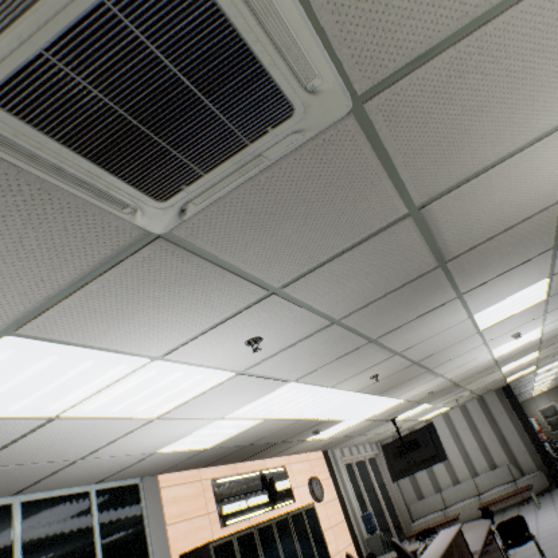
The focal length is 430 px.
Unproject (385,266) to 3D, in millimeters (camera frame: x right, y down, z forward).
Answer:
(770, -88, 2998)

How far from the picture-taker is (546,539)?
310 inches

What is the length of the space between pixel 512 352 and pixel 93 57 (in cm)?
926

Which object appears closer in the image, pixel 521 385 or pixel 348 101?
pixel 348 101

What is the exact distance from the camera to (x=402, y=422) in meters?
12.5

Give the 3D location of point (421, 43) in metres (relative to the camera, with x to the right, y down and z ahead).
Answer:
(0.52, -0.86, 1.49)

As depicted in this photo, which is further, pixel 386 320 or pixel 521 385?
pixel 521 385

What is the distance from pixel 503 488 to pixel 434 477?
237cm

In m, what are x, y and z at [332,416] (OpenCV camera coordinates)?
(0.97, 2.37, 7.47)

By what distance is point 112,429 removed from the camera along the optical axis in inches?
163

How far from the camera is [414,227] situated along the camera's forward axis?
2.64 meters

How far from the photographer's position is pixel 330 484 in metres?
10.8

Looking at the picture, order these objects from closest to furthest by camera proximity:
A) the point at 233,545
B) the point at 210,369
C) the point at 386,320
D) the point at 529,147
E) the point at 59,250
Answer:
the point at 59,250, the point at 529,147, the point at 210,369, the point at 386,320, the point at 233,545

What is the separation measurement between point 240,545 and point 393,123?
6.61m

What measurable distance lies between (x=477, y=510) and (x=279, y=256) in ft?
45.8

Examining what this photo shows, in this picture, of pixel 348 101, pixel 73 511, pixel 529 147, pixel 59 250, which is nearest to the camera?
pixel 348 101

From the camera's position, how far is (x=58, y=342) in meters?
2.57

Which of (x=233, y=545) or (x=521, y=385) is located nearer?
(x=233, y=545)

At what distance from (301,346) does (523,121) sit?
253 centimetres

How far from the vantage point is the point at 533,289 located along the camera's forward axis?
4803mm

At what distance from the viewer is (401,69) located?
1.58 m

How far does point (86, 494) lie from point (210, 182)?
5359 millimetres

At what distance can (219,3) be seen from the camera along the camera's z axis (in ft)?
3.80
